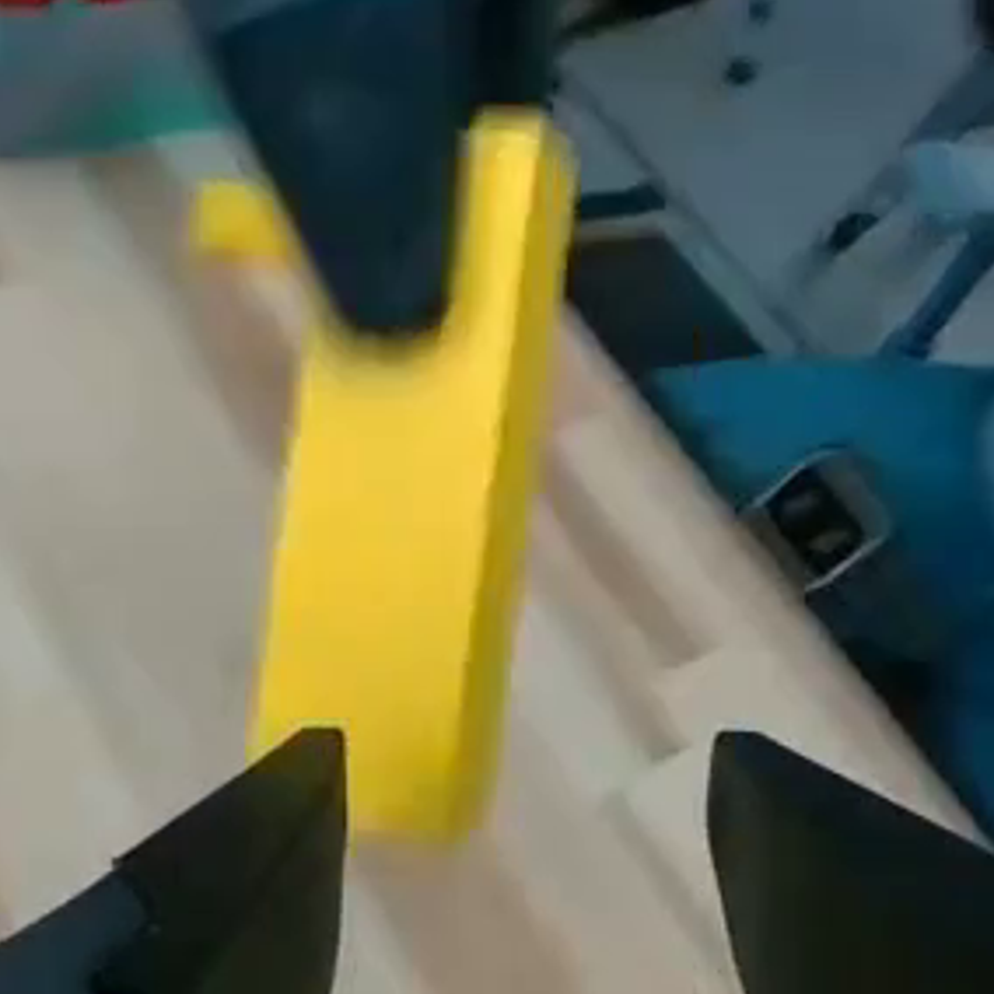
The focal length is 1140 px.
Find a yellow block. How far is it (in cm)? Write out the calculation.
Position in the image: (407, 491)
Edges: (293, 448), (532, 482)
Size in the image = √((532 − 293)² + (482 − 448)²) = 241 px
True size ≈ 2.8 cm
Depth = focal length × true size ÷ size in the image = 1140 × 2.8 ÷ 241 = 13.2 cm
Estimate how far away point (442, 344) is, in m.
0.127
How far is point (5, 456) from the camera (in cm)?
35.4
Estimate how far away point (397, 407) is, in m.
0.129
